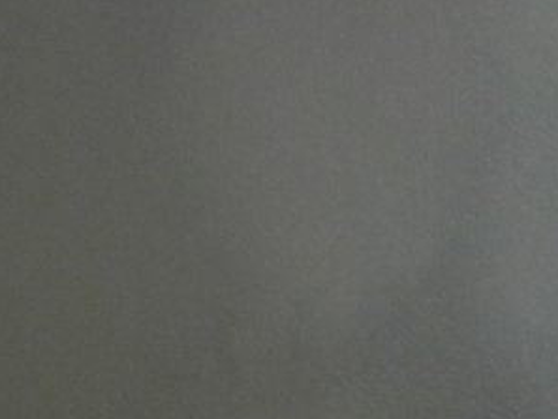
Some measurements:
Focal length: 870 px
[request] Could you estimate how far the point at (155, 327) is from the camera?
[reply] roughly 156 mm
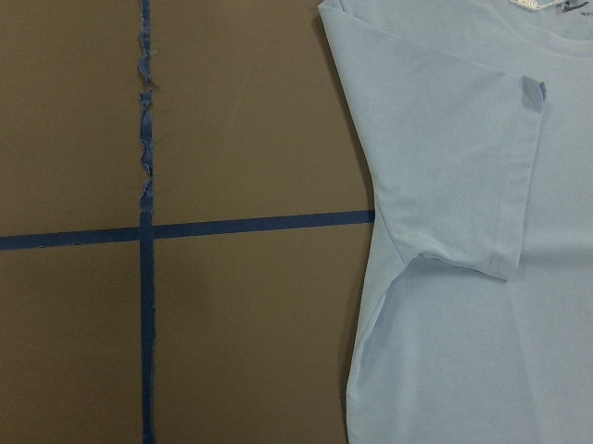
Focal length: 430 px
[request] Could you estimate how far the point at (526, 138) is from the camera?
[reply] roughly 364 mm
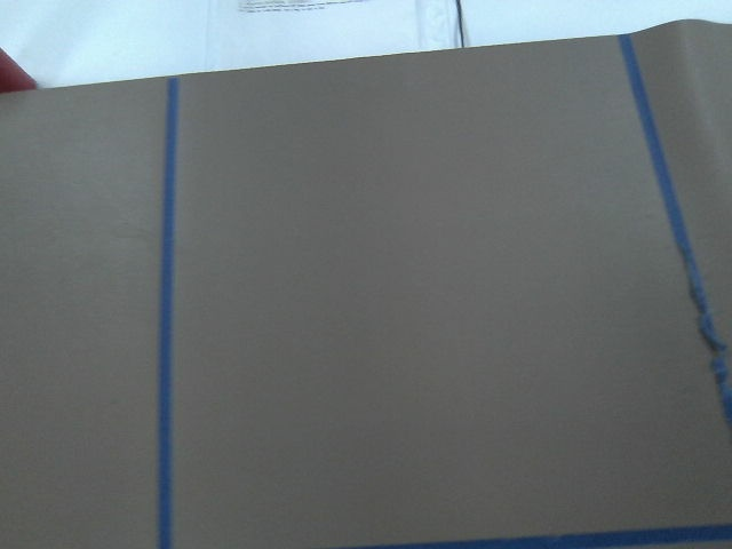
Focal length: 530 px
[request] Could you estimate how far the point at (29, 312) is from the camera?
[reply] roughly 407 mm
